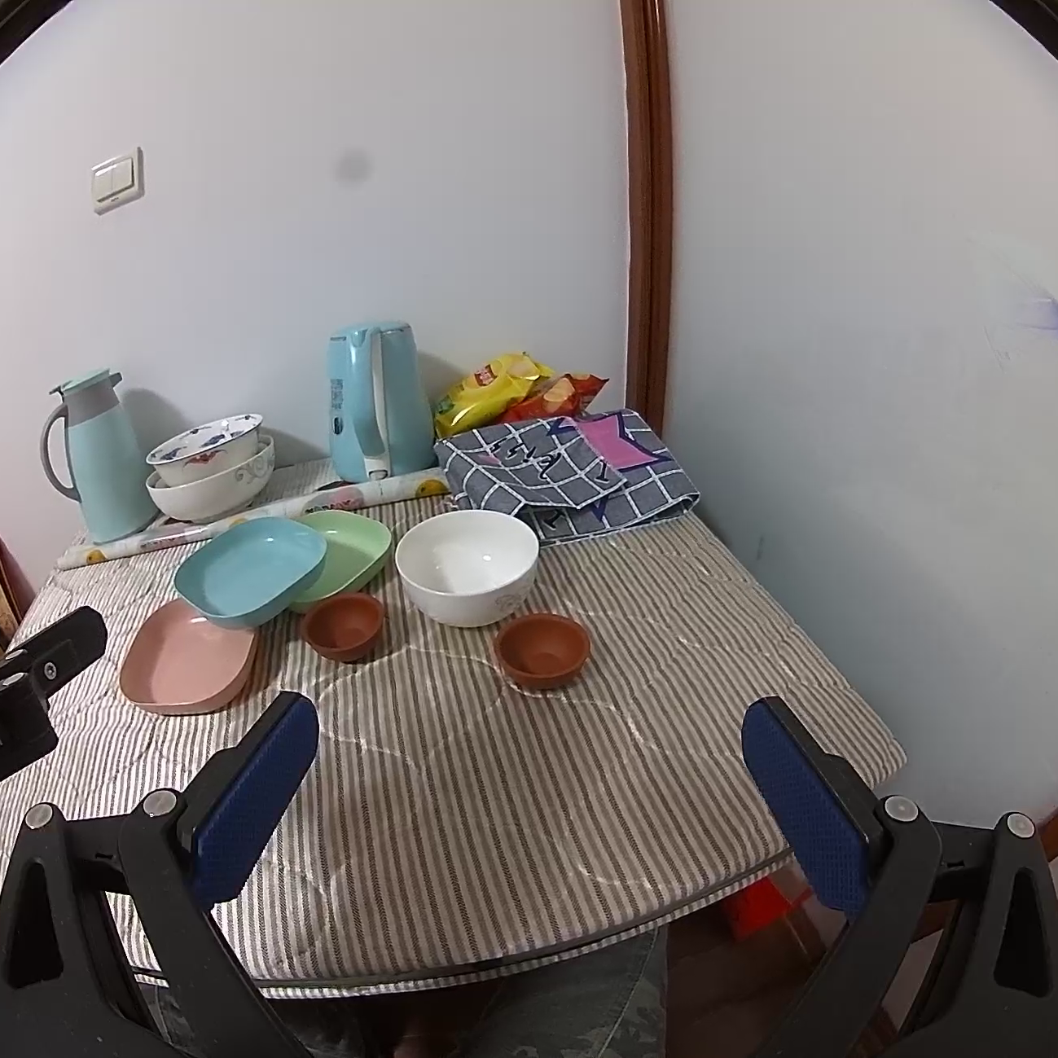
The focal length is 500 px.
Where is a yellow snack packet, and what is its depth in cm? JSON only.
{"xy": [504, 379], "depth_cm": 66.4}
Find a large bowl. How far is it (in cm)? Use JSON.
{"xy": [224, 493], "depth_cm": 53.1}
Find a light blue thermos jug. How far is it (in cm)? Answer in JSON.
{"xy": [382, 427], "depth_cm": 57.8}
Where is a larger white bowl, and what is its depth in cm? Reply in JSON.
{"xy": [468, 567], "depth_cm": 46.4}
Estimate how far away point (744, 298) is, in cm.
54.2
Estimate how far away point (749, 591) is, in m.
0.463
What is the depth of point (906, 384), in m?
0.354
